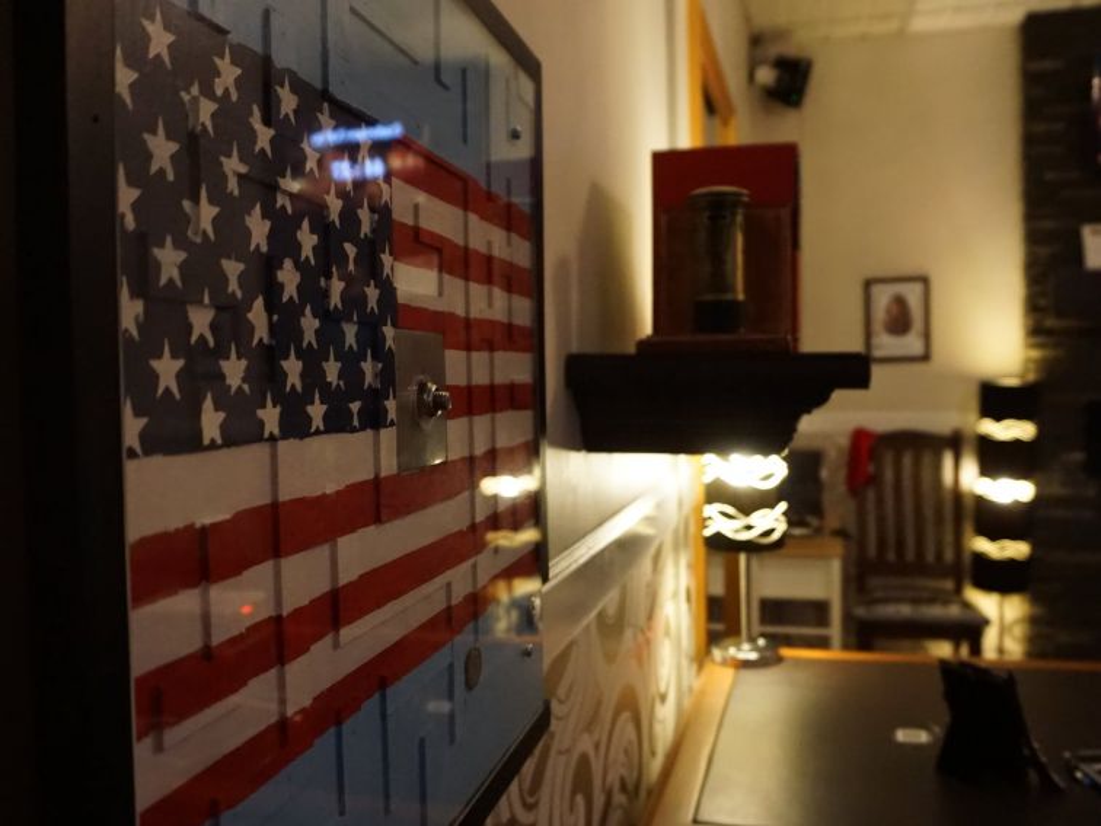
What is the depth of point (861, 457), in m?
4.82
